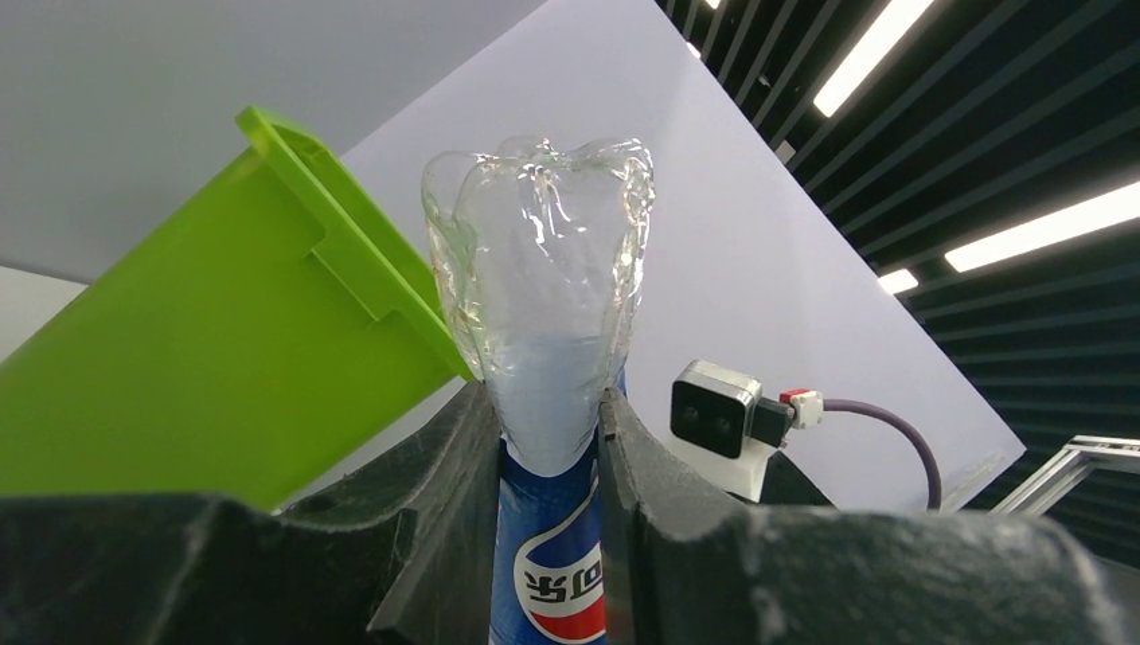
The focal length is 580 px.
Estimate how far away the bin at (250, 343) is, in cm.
46.2
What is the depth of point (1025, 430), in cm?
312.9
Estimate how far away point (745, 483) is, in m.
0.320
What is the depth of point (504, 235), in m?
0.132
